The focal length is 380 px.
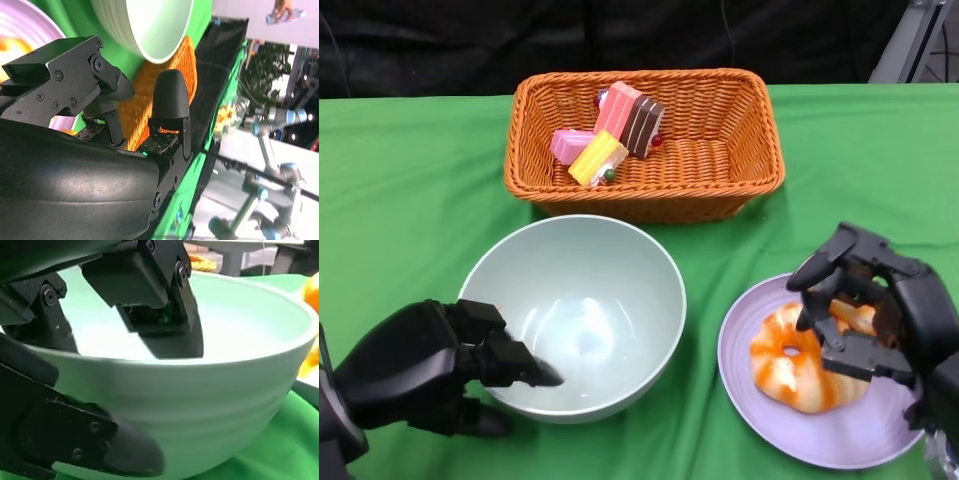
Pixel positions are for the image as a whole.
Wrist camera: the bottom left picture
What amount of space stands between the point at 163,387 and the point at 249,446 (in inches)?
4.97

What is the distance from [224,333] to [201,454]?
159mm

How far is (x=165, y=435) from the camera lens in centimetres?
16.1

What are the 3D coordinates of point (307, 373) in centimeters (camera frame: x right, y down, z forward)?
(12.9, 1.2, 33.7)

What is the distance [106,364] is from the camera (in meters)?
0.140

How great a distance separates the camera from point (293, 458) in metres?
0.240

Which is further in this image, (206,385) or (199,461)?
(199,461)

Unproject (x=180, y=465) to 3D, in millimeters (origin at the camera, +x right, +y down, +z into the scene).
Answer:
(10, 49, 179)

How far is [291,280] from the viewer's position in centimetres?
82.0

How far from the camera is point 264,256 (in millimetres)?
2104

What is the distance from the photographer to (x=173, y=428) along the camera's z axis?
159 mm

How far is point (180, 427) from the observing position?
0.523 feet

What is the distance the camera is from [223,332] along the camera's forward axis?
32.0cm

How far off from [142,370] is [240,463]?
0.121m

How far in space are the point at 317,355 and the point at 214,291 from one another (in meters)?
0.118

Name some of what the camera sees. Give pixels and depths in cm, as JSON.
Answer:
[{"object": "outer wall", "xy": [224, 391], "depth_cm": 15.4}]
